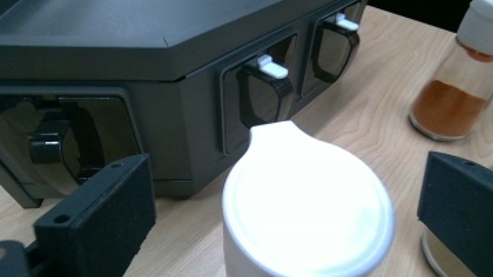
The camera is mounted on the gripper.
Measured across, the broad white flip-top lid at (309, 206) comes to 71mm.
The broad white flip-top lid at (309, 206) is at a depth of 127mm.
